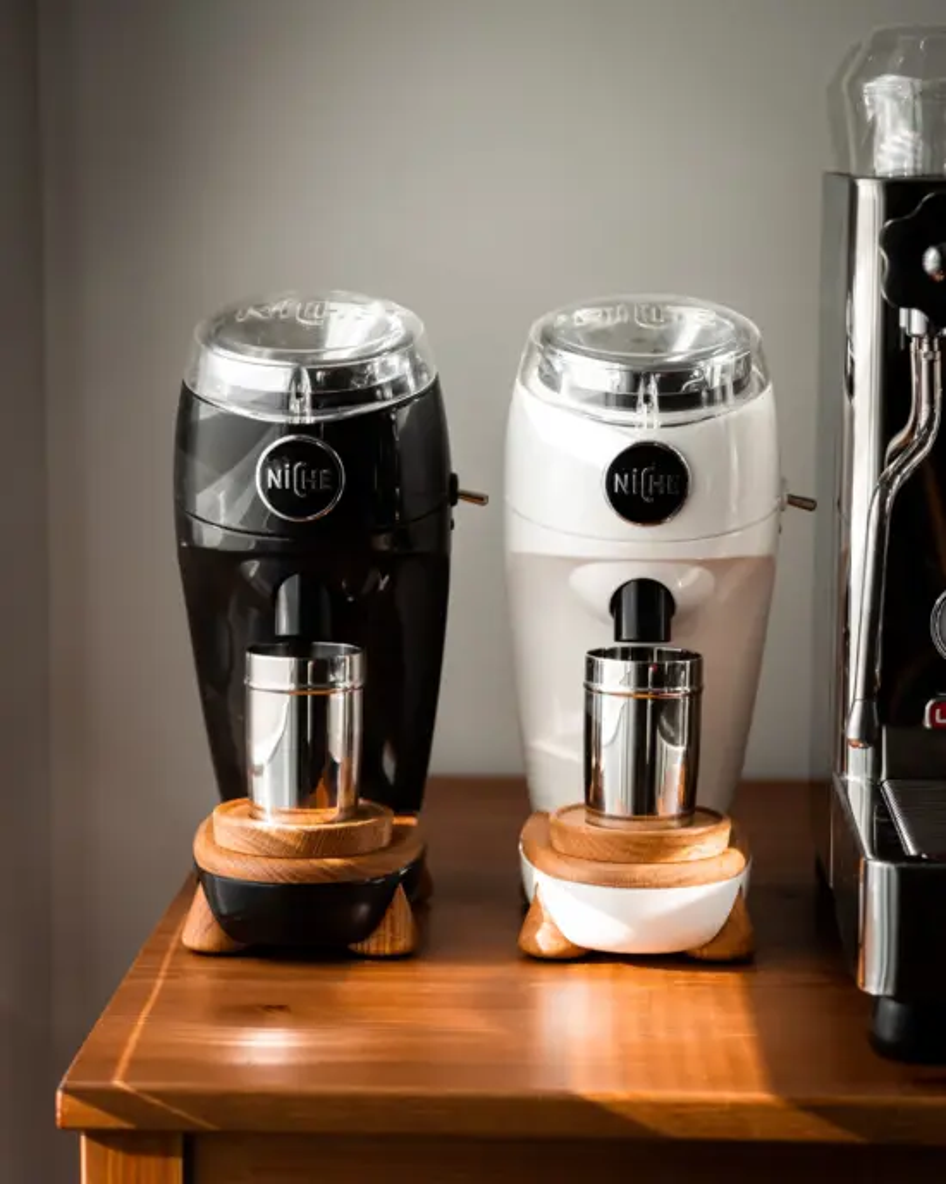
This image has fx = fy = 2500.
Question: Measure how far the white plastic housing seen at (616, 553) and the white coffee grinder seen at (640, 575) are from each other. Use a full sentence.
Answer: Measured in 3D, the distance from the white plastic housing seen at (616, 553) to the white coffee grinder seen at (640, 575) is 1.5 centimeters.

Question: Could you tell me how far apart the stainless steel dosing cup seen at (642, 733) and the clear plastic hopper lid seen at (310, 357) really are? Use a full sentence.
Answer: The stainless steel dosing cup seen at (642, 733) and the clear plastic hopper lid seen at (310, 357) sit about 22.6 centimeters from each other.

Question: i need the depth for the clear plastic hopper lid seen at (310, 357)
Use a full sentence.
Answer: The clear plastic hopper lid seen at (310, 357) sits 112.1 centimeters from the camera.

